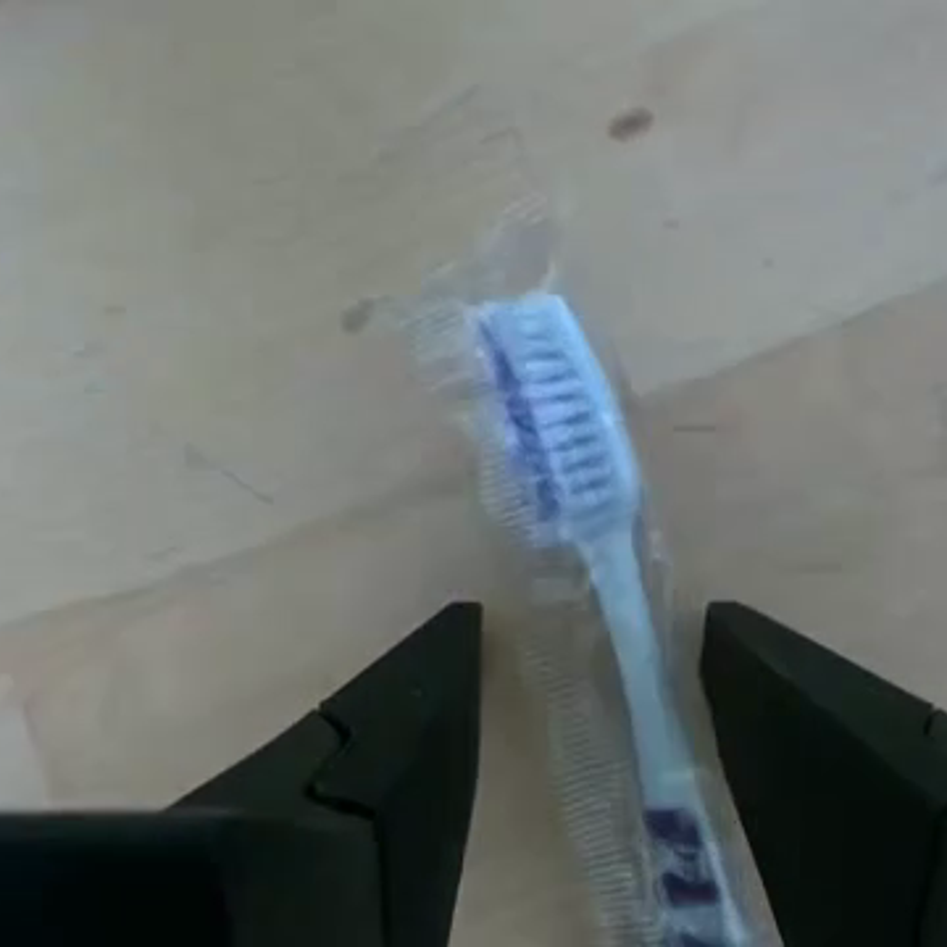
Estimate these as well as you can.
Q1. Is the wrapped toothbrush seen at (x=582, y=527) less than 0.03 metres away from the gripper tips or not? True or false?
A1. True

